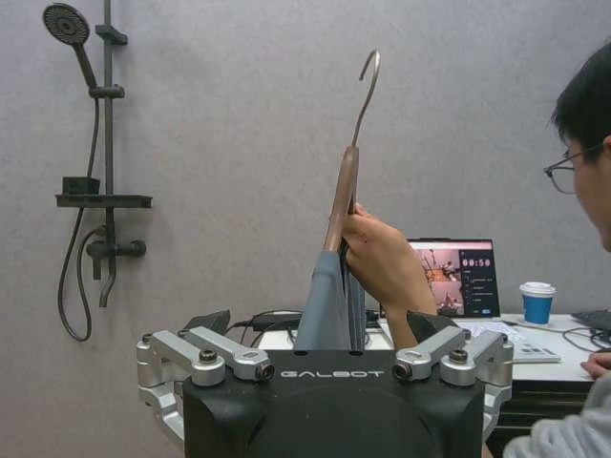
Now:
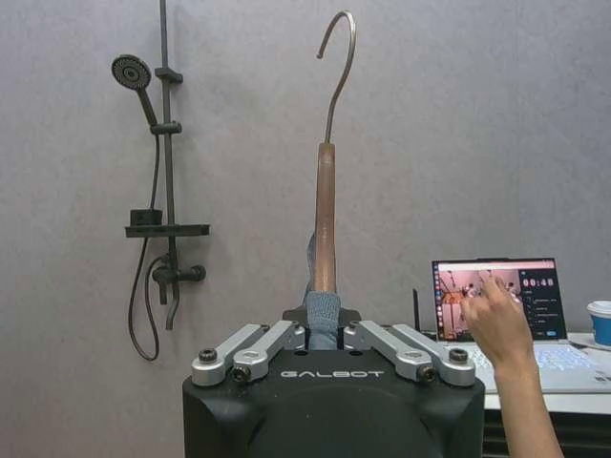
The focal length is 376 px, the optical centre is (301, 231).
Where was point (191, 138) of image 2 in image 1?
[134, 105]
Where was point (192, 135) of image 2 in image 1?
[135, 101]
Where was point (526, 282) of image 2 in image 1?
[465, 262]
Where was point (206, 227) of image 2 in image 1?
[148, 199]
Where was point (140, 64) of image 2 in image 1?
[78, 16]
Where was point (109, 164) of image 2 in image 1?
[41, 127]
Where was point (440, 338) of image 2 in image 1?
[382, 316]
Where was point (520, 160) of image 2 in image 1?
[465, 146]
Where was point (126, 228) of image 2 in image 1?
[57, 196]
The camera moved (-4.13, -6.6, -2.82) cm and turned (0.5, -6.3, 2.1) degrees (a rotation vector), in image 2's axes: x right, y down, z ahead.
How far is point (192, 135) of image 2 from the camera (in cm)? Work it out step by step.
In image 1: (135, 101)
Lens distortion: small
Corrected for the turn = (135, 101) rotated by (-0.5, 6.3, -2.1) degrees = (178, 115)
Shift in y = 115 - 135 = -20 px
Pixels from centre = 115 - 231 = -116 px
Depth = (focal length * move down - pixels from centre * move ahead) / shift = (376 * (-6.6) - (-116) * (-2.82)) / (-20) = (-2481.6 - 327.12) / (-20) = -2808.72 / (-20) = 140.4 cm
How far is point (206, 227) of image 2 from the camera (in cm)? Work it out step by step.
In image 1: (148, 199)
Lens distortion: small
Corrected for the turn = (148, 199) rotated by (-0.5, 6.3, -2.1) degrees = (193, 208)
Shift in y = 208 - 227 = -19 px
Pixels from centre = 208 - 231 = -23 px
Depth = (focal length * move down - pixels from centre * move ahead) / shift = (376 * (-6.6) - (-23) * (-2.82)) / (-19) = (-2481.6 - 64.86) / (-19) = -2546.46 / (-19) = 134.0 cm
